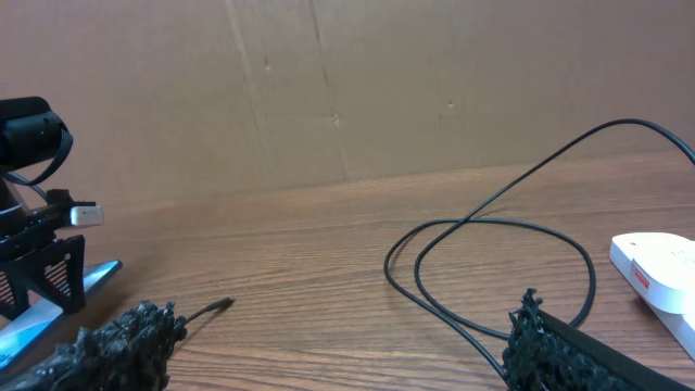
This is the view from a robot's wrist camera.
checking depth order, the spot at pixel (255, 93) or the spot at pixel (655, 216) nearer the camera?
The spot at pixel (655, 216).

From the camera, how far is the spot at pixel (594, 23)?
Around 47.8 centimetres.

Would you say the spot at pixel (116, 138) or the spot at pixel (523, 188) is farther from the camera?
The spot at pixel (116, 138).

